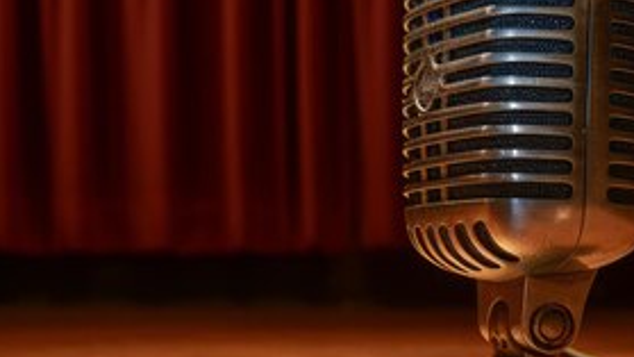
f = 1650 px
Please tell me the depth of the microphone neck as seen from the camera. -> 22.0 in.
